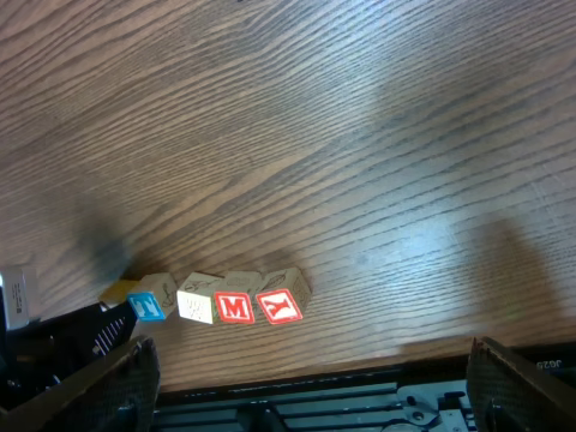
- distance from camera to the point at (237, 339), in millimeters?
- Roughly 380 millimeters from the viewpoint.
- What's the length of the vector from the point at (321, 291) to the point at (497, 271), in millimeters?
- 135 millimeters
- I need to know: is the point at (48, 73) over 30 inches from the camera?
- No.
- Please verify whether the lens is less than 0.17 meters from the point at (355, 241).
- No.
